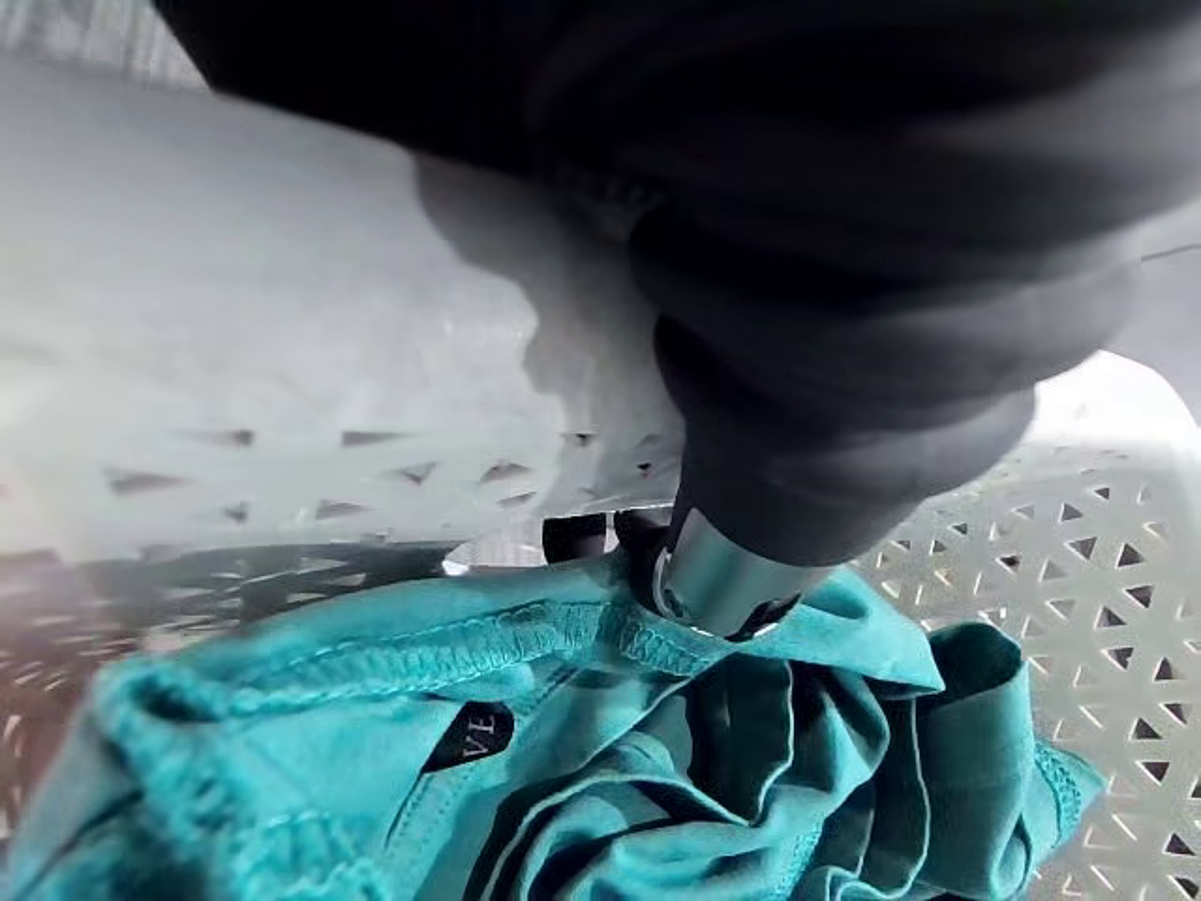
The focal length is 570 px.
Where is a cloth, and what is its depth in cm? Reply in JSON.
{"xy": [845, 755], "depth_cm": 11.7}
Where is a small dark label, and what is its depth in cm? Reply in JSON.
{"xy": [481, 731], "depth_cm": 9.3}
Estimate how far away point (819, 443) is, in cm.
6.7
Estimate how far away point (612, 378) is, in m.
0.07
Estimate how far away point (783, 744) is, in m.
0.11
